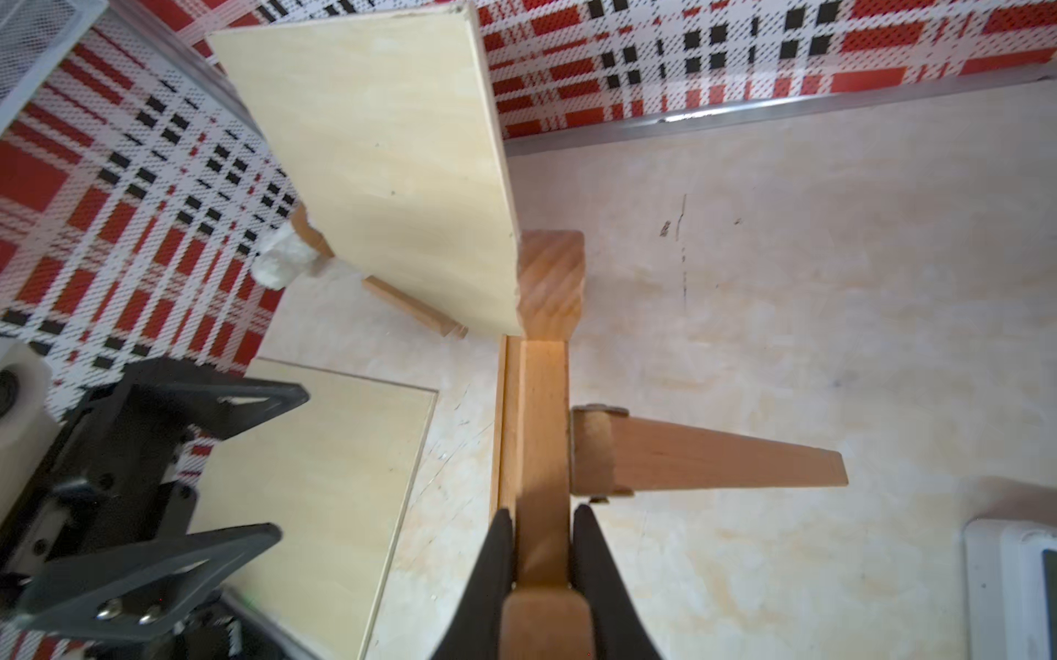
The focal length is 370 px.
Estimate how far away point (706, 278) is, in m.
0.42
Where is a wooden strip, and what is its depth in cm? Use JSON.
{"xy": [431, 317], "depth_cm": 49.0}
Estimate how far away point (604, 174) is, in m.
0.54
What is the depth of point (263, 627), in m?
0.48
